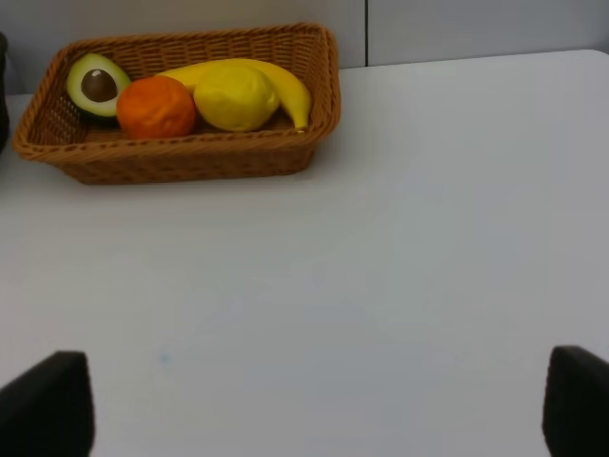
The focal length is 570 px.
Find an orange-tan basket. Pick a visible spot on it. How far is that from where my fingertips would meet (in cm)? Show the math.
Where the fingertips would meet: at (325, 379), depth ≈ 12.0 cm
Orange-tan basket: at (191, 163), depth ≈ 52.6 cm
Forward = object depth - fingertip depth = 52.6 - 12.0 = 40.6 cm
Right of the fingertips ≈ -10.6 cm
Down from the fingertips ≈ -9.4 cm
Total distance = √(forward² + right² + down²) = √(40.6² + (-10.6)² + (-9.4)²) = 43.0 cm
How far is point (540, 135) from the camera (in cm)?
56.3
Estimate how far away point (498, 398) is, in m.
0.39
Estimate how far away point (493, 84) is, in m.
0.63
